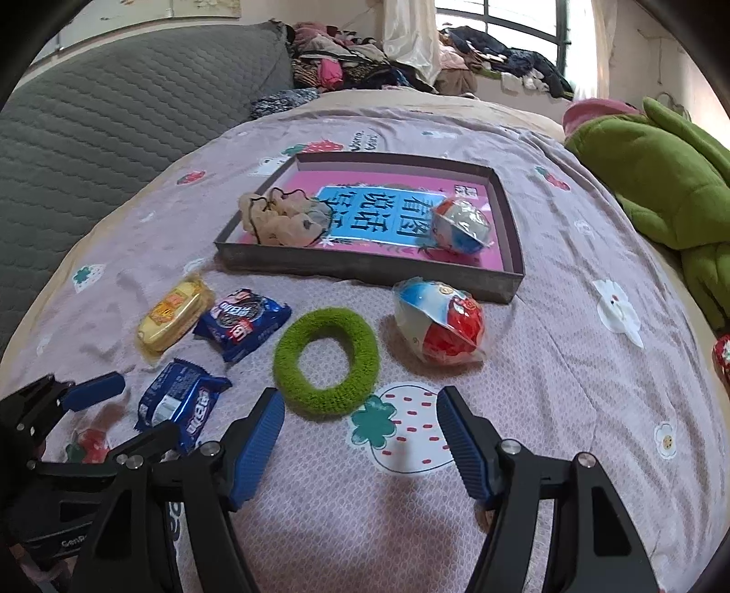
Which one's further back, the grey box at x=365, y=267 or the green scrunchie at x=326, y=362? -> My answer is the grey box.
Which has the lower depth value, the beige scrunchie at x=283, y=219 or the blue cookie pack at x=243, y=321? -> Going with the blue cookie pack.
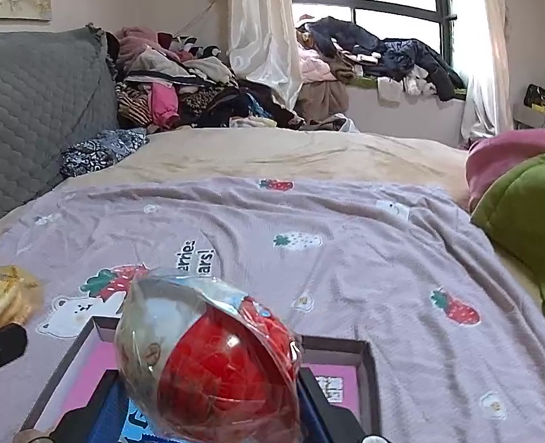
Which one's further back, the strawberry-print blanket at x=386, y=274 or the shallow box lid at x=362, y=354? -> My answer is the strawberry-print blanket.
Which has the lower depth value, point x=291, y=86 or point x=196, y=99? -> Going with point x=196, y=99.
